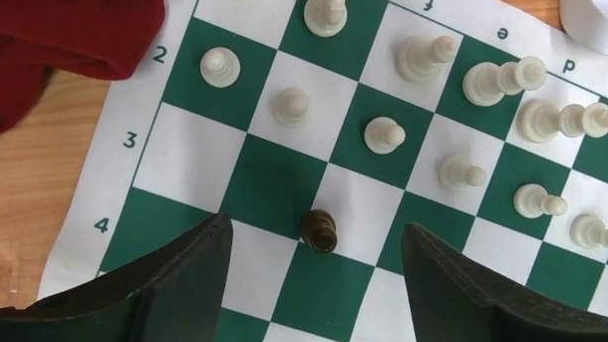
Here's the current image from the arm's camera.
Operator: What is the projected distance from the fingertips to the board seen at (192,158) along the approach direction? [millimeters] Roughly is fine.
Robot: To be level with the board, the gripper must still advance 38 mm.
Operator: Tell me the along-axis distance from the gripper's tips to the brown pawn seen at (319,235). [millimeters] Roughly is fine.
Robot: The forward offset of the brown pawn seen at (319,235) from the gripper's fingertips along the tool axis is 9 mm.
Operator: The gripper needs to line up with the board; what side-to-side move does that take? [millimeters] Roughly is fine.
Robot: Seen from the wrist camera, the board is offset from the fingertips by 52 mm to the left.
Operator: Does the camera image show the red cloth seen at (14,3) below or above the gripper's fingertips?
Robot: The red cloth seen at (14,3) appears above the gripper's fingertips in the camera image.
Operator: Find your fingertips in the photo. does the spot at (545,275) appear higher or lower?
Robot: The spot at (545,275) is lower in the photo.
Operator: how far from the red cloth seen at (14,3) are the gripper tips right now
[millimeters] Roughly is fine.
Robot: The gap between the jaw tips and the red cloth is about 114 mm.
